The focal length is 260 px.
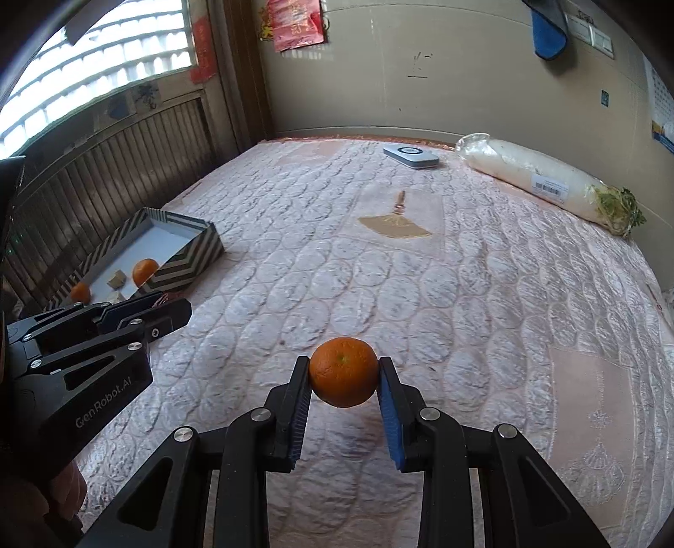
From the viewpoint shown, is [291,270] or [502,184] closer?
[291,270]

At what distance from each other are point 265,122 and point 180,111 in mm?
303

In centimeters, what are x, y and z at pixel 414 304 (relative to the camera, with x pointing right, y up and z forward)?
(5.5, -0.4, 18.1)

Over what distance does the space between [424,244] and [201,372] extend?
0.699ft

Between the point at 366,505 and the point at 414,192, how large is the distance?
0.318 metres

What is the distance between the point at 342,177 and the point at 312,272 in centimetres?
19.6

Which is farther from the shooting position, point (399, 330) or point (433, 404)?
point (399, 330)

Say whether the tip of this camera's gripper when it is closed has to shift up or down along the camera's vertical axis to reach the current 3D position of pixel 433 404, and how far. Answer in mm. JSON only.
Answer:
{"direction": "down", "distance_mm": 23}

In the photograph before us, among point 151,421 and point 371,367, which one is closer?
point 371,367

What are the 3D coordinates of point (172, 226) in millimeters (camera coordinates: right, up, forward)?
(-217, 96, 281)

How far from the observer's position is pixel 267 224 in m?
0.271

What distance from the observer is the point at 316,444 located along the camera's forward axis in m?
0.124

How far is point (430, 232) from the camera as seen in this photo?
23.8 cm

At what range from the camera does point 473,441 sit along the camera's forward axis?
0.066 metres

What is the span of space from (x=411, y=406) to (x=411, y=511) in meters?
0.070

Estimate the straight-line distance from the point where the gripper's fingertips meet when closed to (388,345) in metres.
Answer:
0.045

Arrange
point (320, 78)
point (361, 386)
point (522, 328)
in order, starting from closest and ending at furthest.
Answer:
point (361, 386) → point (522, 328) → point (320, 78)

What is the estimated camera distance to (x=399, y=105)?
0.547m

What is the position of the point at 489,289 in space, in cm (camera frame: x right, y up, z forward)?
(12.1, 0.8, 18.5)

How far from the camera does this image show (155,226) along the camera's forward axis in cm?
32.2

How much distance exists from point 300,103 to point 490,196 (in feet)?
2.150

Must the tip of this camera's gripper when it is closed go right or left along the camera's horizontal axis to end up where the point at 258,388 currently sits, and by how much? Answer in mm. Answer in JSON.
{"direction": "left", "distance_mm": 51}

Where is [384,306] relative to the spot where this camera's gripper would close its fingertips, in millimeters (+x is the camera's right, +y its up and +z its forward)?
(31, 31, 54)

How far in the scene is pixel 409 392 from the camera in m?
0.092

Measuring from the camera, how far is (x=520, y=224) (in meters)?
0.242

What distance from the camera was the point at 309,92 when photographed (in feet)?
1.933

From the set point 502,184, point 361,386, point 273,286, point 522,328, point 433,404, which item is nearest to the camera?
point 361,386
